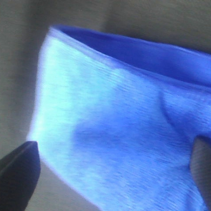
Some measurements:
- Depth estimate for point (72, 202), please. Tell me briefly.
- Depth: 20.9 centimeters.
- Estimate depth: point (204, 150). Answer in a sentence.
- It's about 10.4 centimeters away.
- Which is further into the scene, point (200, 153) or point (4, 67)? Tell me briefly.
- point (4, 67)
- How far away from the viewer does point (204, 143) sit? Tell me briefly.
- 10.4 centimeters from the camera.
- point (41, 48) further from lens than point (183, 204)
(yes/no)
- Yes
- dist point (4, 67) to point (204, 143)? Tell me briefly.
- ~24.8 centimeters
